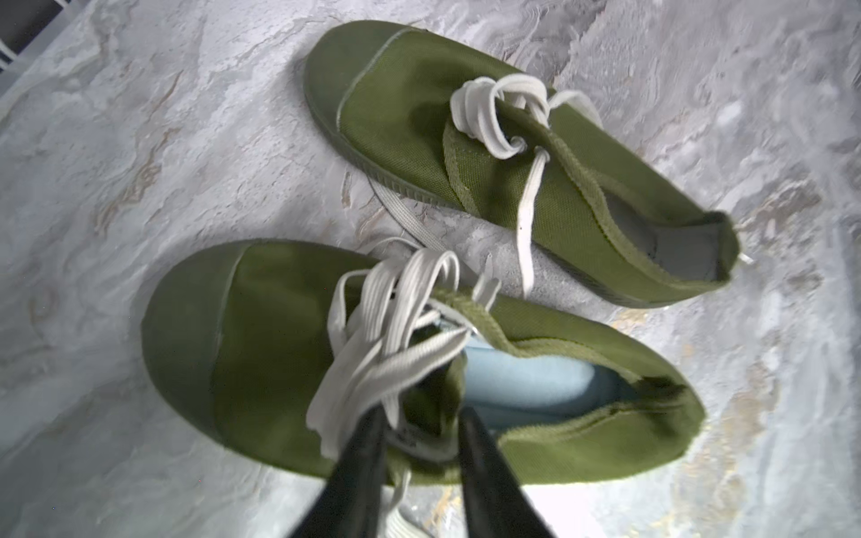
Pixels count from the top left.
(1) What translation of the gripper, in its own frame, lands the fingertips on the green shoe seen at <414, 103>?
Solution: Left 0.6 cm, up 8.3 cm, forward 12.6 cm
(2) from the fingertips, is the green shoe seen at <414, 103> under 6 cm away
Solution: No
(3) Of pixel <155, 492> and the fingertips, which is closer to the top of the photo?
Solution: The fingertips
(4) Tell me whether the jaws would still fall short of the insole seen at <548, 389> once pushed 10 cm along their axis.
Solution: No
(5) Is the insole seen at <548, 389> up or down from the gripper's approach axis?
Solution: Down
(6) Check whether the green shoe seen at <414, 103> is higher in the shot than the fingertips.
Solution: Yes
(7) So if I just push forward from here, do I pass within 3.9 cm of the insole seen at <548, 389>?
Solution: No
